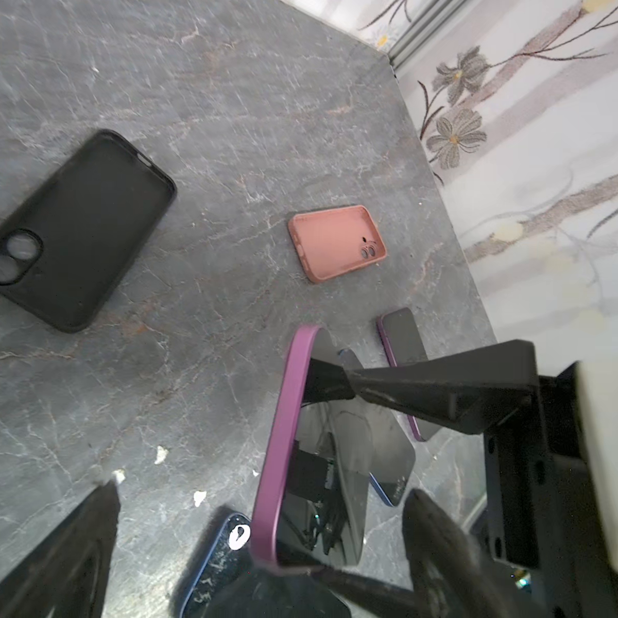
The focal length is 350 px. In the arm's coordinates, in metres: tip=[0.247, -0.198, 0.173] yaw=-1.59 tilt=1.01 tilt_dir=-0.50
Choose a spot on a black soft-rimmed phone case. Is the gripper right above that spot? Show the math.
Black soft-rimmed phone case: pixel (92, 213)
Going straight down, the gripper lands at: (257, 504)
Gap right in the image ≈ -0.034 m
Gap up in the image ≈ 0.171 m
Image right, in the arm's axes = (cos(yaw), sin(yaw)) = (cos(-1.59), sin(-1.59)) = (-0.019, -1.000)
Image up, in the arm's axes = (-sin(yaw), cos(yaw)) = (1.000, -0.019)
Move = gap right × image right + gap up × image up = -0.034 × (-0.019, -1.000) + 0.171 × (1.000, -0.019) = (0.172, 0.031) m
Target = tip + move = (0.247, -0.198) + (0.172, 0.031) = (0.419, -0.167) m
Length of the move = √(0.172² + 0.031²) = 0.175 m
Lined up (within 0.02 m)? 0.175 ≥ 0.02, so no
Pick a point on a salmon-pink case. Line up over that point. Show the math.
Salmon-pink case: pixel (337, 237)
Going straight down, the gripper lands at: (257, 504)
Gap right in the image ≈ 0.229 m
Gap up in the image ≈ 0.241 m
Image right, in the arm's axes = (cos(yaw), sin(yaw)) = (cos(-1.59), sin(-1.59)) = (-0.019, -1.000)
Image up, in the arm's axes = (-sin(yaw), cos(yaw)) = (1.000, -0.019)
Move = gap right × image right + gap up × image up = 0.229 × (-0.019, -1.000) + 0.241 × (1.000, -0.019) = (0.237, -0.234) m
Target = tip + move = (0.247, -0.198) + (0.237, -0.234) = (0.484, -0.432) m
Length of the move = √(0.237² + (-0.234)²) = 0.333 m
Lined up before moving (within 0.02 m)? 0.333 ≥ 0.02, so no
